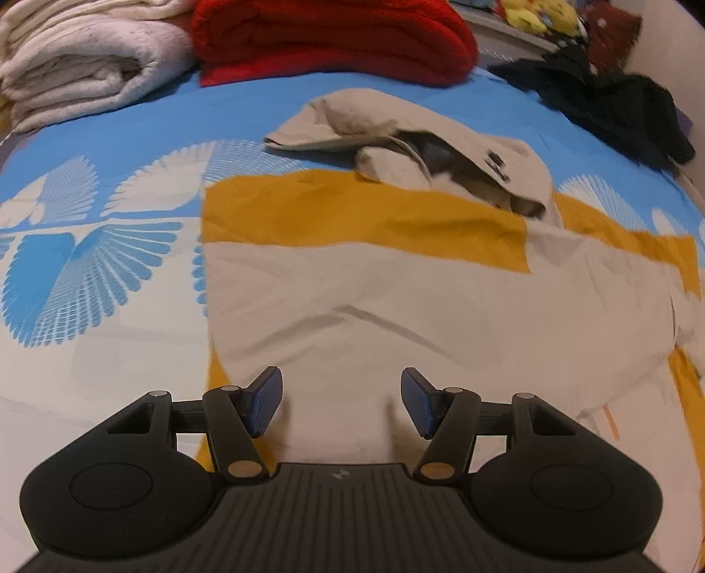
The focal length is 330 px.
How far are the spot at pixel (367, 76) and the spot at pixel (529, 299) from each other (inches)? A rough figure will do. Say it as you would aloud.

twenty-two inches

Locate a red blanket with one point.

(331, 39)

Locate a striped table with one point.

no striped table visible

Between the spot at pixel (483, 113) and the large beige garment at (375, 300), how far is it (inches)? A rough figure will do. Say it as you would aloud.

twenty-one inches

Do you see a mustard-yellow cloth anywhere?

yes

